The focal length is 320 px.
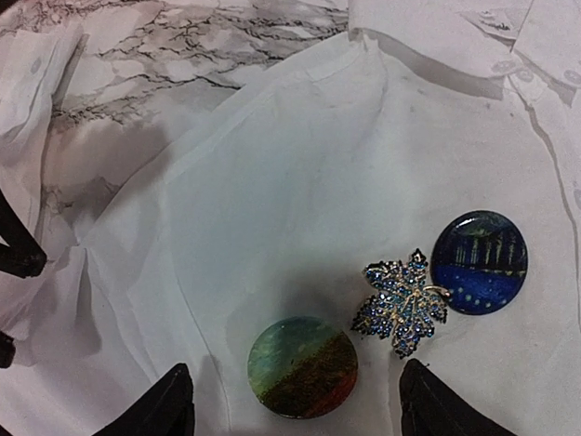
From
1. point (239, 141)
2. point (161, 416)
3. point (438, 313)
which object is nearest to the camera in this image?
point (161, 416)

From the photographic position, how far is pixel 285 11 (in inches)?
5.96

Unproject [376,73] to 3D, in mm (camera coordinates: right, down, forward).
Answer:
(41, -69, 137)

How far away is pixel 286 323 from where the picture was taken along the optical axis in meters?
0.12

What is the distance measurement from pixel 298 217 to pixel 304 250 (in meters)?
0.01

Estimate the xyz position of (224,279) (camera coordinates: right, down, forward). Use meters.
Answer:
(-0.028, 0.026, 0.129)

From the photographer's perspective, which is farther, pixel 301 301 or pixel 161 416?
pixel 301 301

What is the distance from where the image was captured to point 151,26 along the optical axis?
0.16 meters

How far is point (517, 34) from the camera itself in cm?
13.4

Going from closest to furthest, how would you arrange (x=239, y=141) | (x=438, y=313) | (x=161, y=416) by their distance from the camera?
(x=161, y=416) < (x=438, y=313) < (x=239, y=141)

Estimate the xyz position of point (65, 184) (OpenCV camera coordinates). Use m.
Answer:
(-0.130, -0.019, 0.152)

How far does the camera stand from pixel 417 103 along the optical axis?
0.435 feet

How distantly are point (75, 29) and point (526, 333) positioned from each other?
1.110 feet

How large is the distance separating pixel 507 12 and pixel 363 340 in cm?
20.8

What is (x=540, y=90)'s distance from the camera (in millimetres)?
127

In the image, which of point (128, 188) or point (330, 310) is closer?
point (330, 310)

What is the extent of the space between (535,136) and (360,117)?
9.4 centimetres

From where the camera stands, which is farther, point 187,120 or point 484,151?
point 187,120

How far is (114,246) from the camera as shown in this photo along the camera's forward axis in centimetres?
14.0

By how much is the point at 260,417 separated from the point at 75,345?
0.10 metres

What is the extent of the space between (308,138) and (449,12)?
119mm

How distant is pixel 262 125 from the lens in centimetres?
13.9

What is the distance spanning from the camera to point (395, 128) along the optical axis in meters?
0.13
